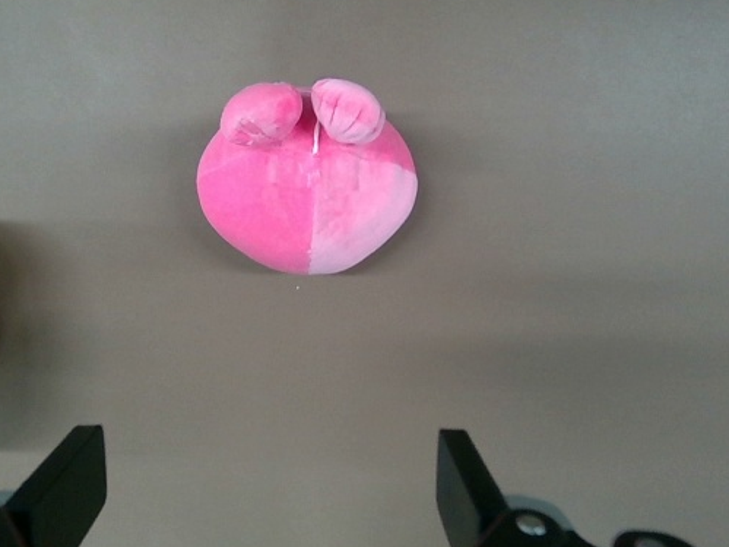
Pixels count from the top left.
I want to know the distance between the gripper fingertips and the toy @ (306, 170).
Approx. 28.5 centimeters.
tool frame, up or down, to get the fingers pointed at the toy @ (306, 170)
Up.
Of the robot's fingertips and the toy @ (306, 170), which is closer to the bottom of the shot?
The robot's fingertips.
